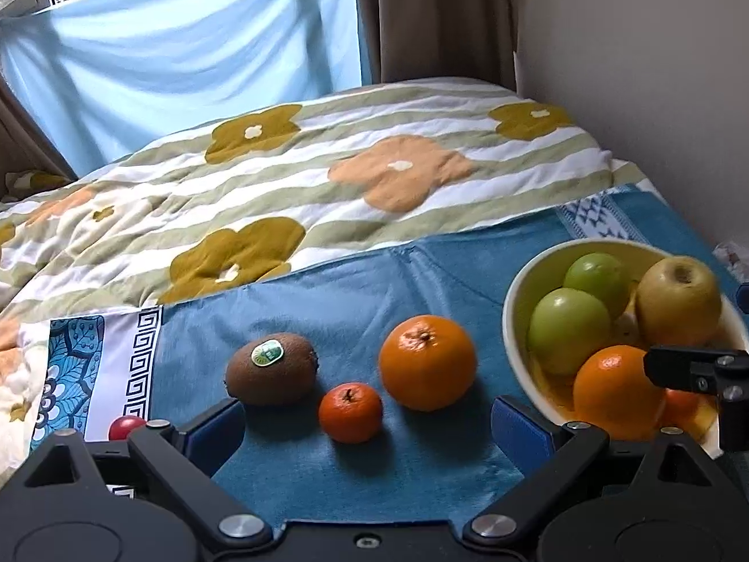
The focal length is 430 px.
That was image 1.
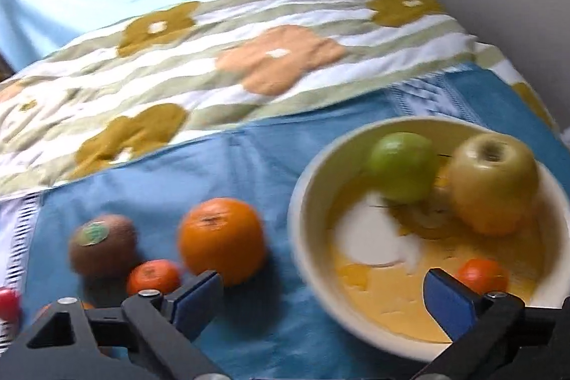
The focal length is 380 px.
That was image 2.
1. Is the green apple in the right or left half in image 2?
right
